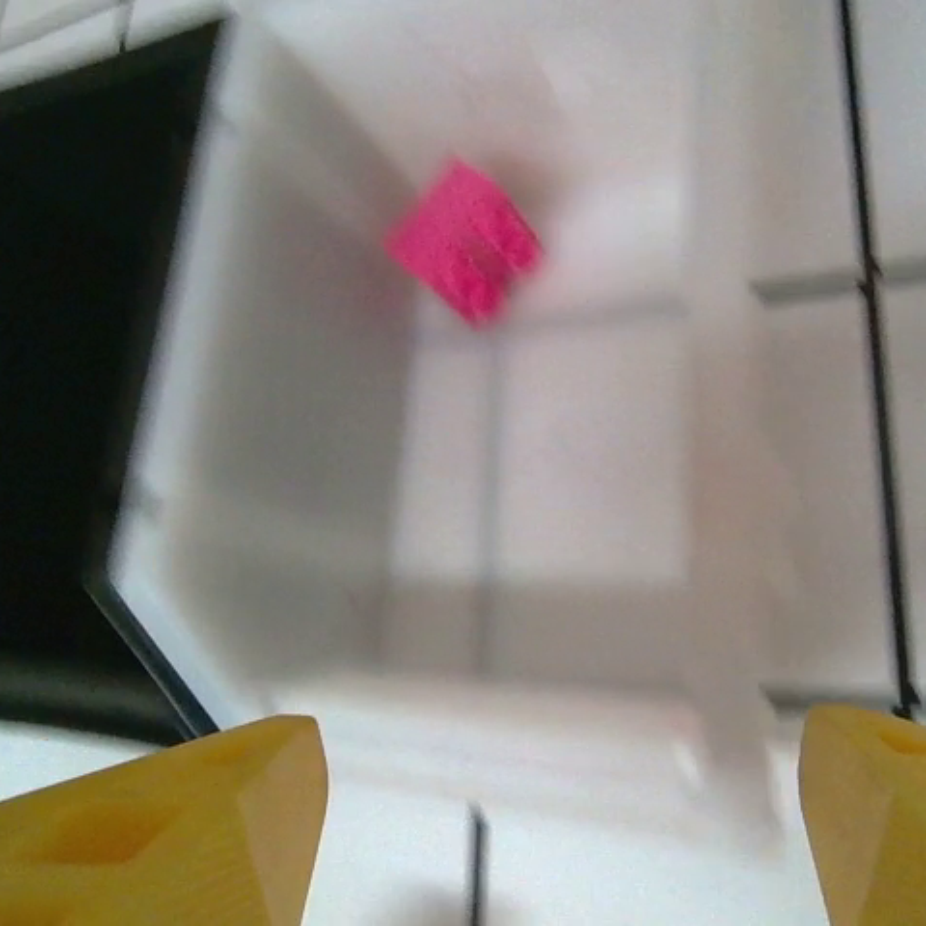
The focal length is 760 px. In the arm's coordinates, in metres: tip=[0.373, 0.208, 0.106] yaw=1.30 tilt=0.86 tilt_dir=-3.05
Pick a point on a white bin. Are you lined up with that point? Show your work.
White bin: pixel (600, 105)
Where the gripper would land if it went straight down: (662, 743)
Offset right in the image ≈ -0.007 m
Offset up in the image ≈ 0.151 m
Image right, in the arm's axes = (cos(yaw), sin(yaw)) = (cos(1.30), sin(1.30)) = (0.267, 0.964)
Image up, in the arm's axes = (-sin(yaw), cos(yaw)) = (-0.964, 0.267)
Move = offset right × image right + offset up × image up = -0.007 × (0.267, 0.964) + 0.151 × (-0.964, 0.267) = (-0.147, 0.034) m
New position = tip + move = (0.373, 0.208) + (-0.147, 0.034) = (0.226, 0.242) m
Length of the move = √((-0.147)² + 0.034²) = 0.151 m
Lined up (within 0.02 m)? 0.151 ≥ 0.02, so no
